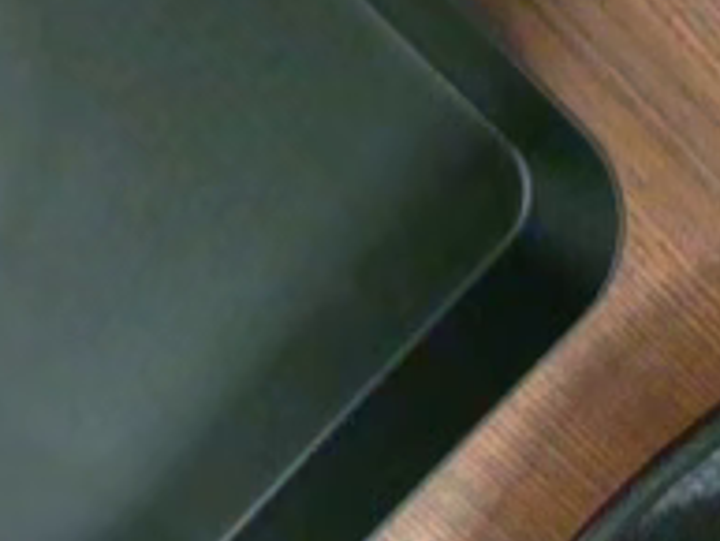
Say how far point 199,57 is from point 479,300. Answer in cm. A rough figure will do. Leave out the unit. 8
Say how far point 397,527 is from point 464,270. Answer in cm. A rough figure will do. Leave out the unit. 6
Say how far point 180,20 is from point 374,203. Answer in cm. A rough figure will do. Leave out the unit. 5
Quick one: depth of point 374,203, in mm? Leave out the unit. 269
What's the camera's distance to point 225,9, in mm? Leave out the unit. 258
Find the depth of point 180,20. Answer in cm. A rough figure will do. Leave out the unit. 26
